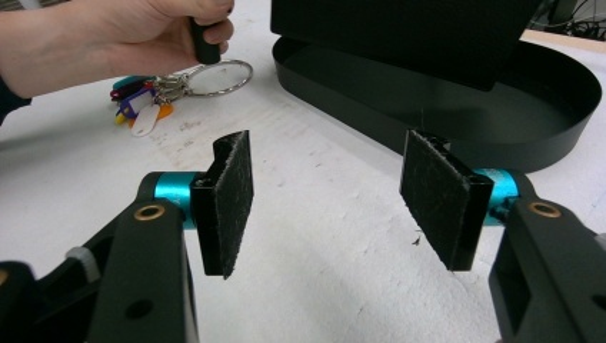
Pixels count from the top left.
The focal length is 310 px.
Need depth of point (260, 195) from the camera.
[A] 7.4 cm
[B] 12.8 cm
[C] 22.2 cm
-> C
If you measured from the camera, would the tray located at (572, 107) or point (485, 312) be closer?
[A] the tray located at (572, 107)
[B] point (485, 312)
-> B
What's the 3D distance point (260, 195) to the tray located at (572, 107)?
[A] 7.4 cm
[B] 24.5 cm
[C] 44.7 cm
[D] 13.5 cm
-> B
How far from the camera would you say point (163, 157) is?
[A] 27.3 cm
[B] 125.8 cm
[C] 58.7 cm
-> A
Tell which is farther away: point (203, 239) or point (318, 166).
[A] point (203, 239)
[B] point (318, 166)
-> B
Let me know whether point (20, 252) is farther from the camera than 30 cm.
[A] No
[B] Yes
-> A
